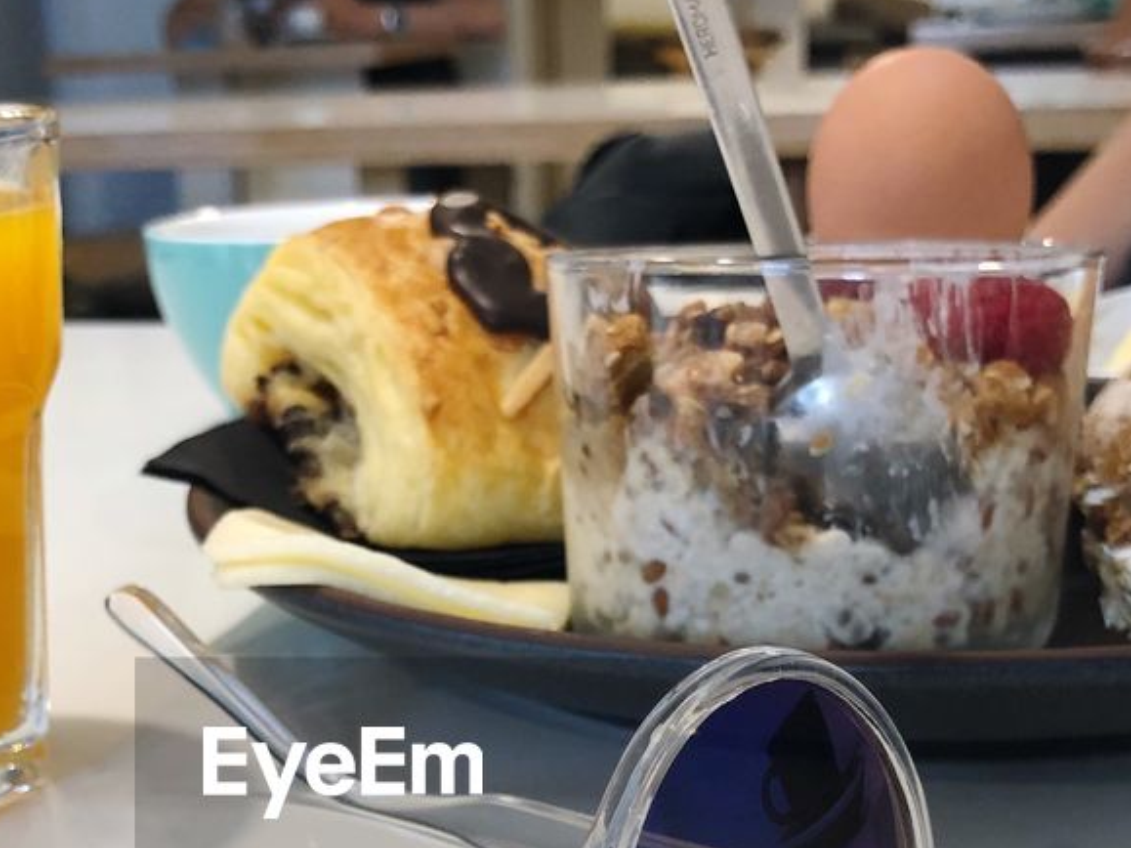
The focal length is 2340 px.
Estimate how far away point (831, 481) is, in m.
0.280
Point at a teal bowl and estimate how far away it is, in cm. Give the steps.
Position in the image: (229, 262)
Edge pixels: (159, 303), (428, 200)
Apparent size = √((428 - 159)² + (303 - 200)²) = 288 px
Actual size ≈ 5.8 cm
Depth = focal length · actual size / apparent size = 2340 · 5.8 / 288 = 47.1 cm
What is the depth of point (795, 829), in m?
0.239
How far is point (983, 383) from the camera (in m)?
0.281
